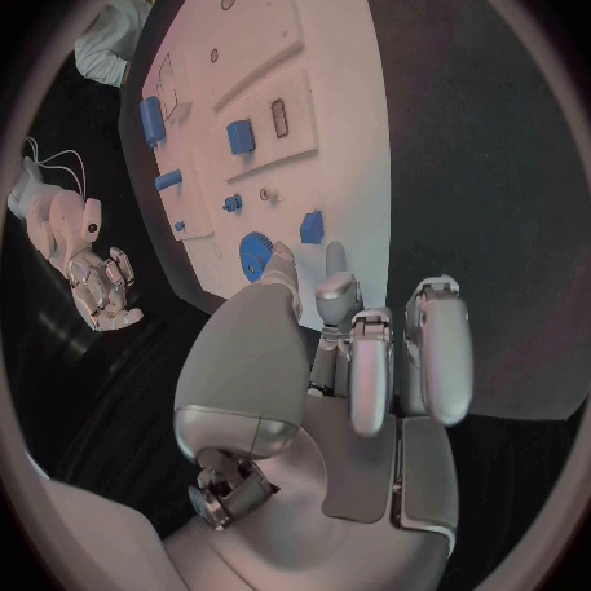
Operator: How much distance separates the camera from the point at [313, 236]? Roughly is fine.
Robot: 133 millimetres.
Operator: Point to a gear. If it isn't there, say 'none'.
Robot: [254, 255]
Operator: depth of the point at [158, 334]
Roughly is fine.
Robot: 802 millimetres.
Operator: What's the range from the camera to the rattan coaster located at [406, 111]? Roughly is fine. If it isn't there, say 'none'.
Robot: none
